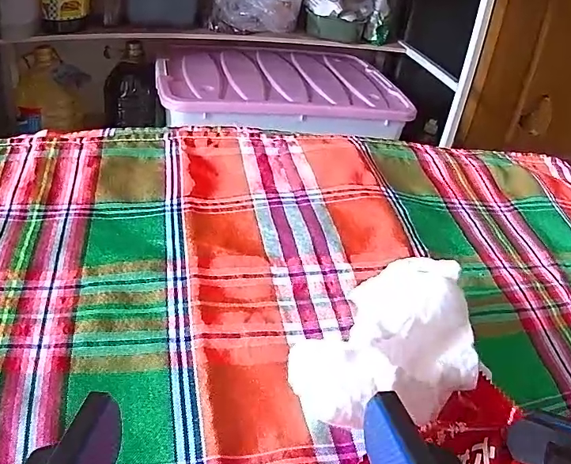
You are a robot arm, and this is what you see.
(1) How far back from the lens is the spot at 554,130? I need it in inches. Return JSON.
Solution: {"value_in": 47.9}
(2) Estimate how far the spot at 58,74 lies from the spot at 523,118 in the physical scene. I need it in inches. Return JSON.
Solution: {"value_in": 46.5}
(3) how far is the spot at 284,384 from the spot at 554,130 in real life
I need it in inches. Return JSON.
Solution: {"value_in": 52.4}
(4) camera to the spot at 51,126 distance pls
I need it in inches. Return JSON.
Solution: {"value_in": 41.5}
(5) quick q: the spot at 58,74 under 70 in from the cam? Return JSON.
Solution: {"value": true}
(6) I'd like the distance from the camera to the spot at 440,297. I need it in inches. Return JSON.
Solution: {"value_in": 7.5}
